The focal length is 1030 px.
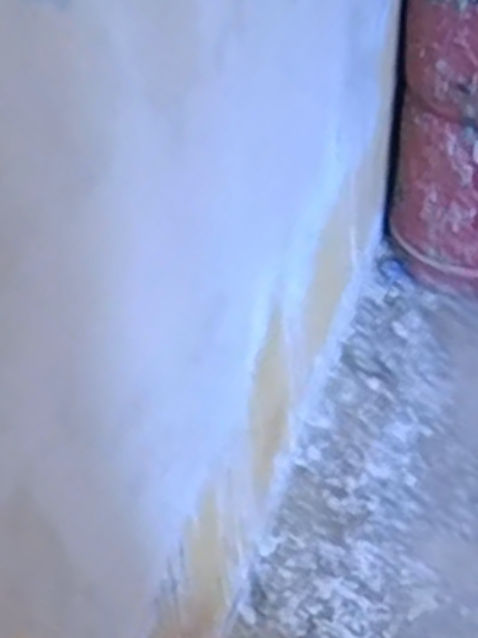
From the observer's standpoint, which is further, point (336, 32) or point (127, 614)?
point (336, 32)

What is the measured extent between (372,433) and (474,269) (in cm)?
38.2

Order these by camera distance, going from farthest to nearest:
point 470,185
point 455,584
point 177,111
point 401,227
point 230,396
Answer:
point 401,227 > point 470,185 > point 455,584 > point 230,396 > point 177,111

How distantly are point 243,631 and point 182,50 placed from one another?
92.0 centimetres

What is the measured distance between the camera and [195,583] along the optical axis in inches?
51.78

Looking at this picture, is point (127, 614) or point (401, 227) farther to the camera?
point (401, 227)

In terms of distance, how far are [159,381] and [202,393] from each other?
0.131m

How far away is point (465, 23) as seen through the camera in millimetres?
1579

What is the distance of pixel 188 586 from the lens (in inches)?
50.44

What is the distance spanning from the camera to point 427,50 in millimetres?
1659

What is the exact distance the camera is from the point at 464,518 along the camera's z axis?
1.640 meters

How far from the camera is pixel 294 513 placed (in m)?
1.663

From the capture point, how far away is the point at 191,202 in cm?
101.4

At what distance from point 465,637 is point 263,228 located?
685mm

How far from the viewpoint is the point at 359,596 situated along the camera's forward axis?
61.50 inches

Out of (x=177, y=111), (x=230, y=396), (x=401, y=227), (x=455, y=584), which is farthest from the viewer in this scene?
(x=401, y=227)

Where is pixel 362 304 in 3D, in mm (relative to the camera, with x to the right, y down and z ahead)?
(236, -28, 1964)

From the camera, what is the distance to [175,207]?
0.977 m

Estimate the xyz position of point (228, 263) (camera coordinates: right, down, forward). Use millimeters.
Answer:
(-11, -61, 1143)

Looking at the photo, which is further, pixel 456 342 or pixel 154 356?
pixel 456 342

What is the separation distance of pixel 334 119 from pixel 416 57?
12.36 inches

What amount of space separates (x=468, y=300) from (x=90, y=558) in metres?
1.172

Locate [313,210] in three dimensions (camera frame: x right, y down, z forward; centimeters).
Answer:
(10.4, -15.4, 144.8)
